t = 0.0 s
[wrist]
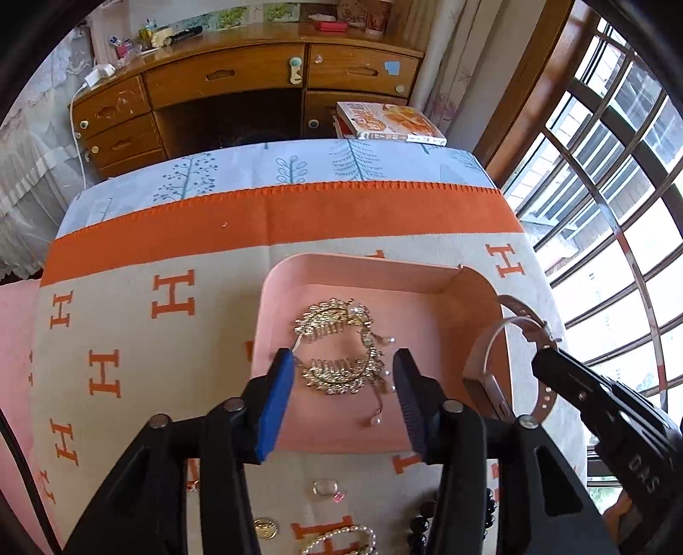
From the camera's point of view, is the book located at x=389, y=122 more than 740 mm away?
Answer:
nope
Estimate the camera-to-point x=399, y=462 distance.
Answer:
about 164 mm
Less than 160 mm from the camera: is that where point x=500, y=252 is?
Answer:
nope
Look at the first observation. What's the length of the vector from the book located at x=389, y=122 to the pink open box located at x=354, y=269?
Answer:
about 527 mm
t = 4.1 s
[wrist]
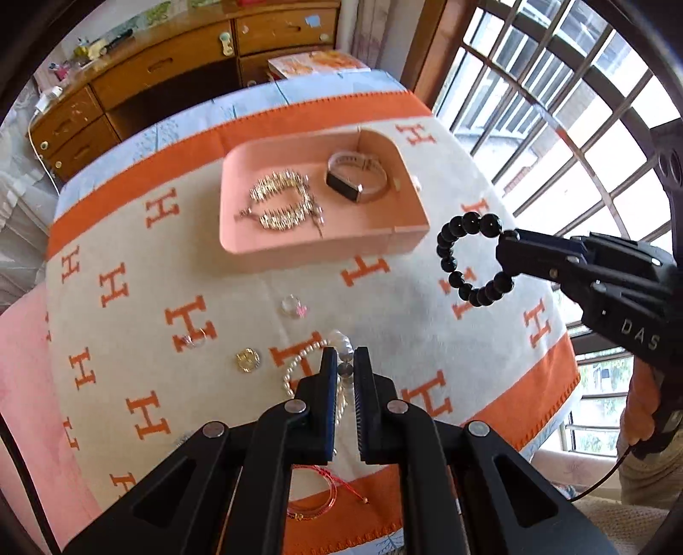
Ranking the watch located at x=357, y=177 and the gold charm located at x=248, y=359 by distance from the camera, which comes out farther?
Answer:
the watch
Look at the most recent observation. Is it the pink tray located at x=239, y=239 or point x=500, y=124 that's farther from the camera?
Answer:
point x=500, y=124
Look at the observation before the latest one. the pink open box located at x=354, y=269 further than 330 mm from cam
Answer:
nope
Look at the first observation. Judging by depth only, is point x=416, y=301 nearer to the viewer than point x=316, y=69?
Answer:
yep
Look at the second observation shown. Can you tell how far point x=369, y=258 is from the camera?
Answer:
about 247 mm
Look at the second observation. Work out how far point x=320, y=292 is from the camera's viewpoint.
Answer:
about 233 mm
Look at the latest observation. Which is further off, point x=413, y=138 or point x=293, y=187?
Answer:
point x=413, y=138
